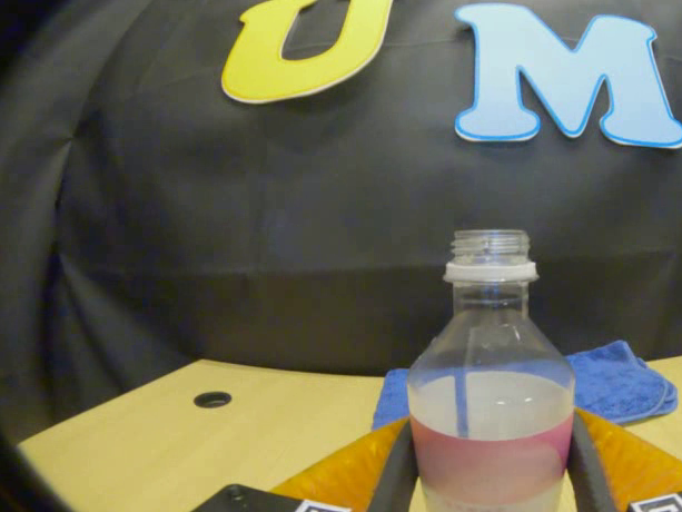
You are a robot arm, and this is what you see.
Prompt: Camera-to-surface at <511, 244> range?
(A) 10.5 centimetres
(B) 19.6 centimetres
Response: (A)

Prompt: Check if the surface at <272, 244> is closer to camera than the surface at <329, 511>.
(A) Yes
(B) No
Response: (B)

Prompt: Can you tell how far the surface at <421, 187> is from the camera?
(A) 43.5 centimetres
(B) 10.6 centimetres
(C) 5.2 centimetres
(D) 21.5 centimetres
Response: (A)

Prompt: I'd like to know the distance between the surface at <421, 187> and the surface at <511, 244>.
(A) 17.3 centimetres
(B) 34.6 centimetres
(C) 8.6 centimetres
Response: (B)

Prompt: Work out how far the surface at <316, 361> is from the camera's viewpoint.
(A) 48.5 centimetres
(B) 79.1 centimetres
Response: (A)

Prompt: Depth to the surface at <559, 37>, please.
(A) 110.9 centimetres
(B) 191.9 centimetres
(C) 37.1 centimetres
(D) 64.1 centimetres
Response: (C)

Prompt: Let me check the distance from the surface at <305, 106> to the surface at <272, 244>.
(A) 41.2 centimetres
(B) 75.7 centimetres
(C) 22.4 centimetres
(D) 12.2 centimetres
Response: (C)

